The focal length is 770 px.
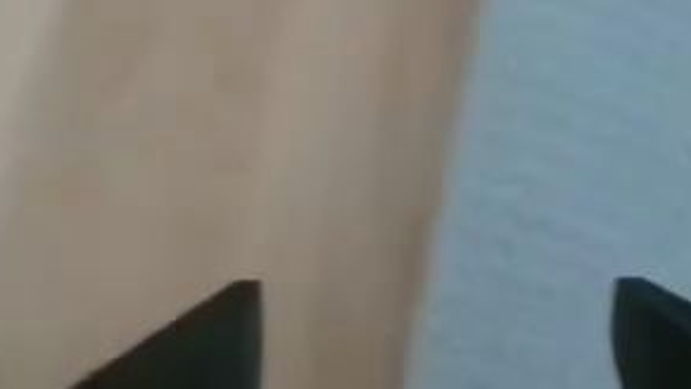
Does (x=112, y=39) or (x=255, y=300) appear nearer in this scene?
(x=255, y=300)

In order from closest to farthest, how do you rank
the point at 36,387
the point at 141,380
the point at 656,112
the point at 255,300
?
1. the point at 141,380
2. the point at 255,300
3. the point at 36,387
4. the point at 656,112

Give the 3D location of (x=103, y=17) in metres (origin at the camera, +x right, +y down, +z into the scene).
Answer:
(-0.051, -0.037, 0.163)

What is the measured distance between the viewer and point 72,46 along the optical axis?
0.16 m

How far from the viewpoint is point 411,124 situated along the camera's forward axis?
0.17 metres

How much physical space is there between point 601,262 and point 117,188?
0.349ft

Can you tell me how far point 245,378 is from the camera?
0.09 metres

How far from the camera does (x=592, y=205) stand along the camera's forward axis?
0.17 metres

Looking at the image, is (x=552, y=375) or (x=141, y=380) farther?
(x=552, y=375)

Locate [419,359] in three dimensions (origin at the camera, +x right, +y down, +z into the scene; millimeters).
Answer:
(16, 35, 163)

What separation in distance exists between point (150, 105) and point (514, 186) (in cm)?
8.1

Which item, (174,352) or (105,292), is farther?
(105,292)

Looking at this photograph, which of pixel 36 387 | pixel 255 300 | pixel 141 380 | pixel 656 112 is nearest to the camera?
pixel 141 380

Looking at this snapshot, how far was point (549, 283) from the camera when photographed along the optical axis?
0.555 feet

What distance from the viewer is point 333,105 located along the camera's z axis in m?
0.17

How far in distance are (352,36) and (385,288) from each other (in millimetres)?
56

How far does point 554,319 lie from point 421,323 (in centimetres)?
3.0

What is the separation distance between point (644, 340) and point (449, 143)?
0.274 ft

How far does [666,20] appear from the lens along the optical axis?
0.594 feet

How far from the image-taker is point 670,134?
0.18m

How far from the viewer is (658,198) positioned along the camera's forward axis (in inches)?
6.89

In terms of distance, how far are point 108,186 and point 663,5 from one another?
0.14m

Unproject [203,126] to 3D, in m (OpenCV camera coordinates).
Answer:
(-0.030, -0.014, 0.163)
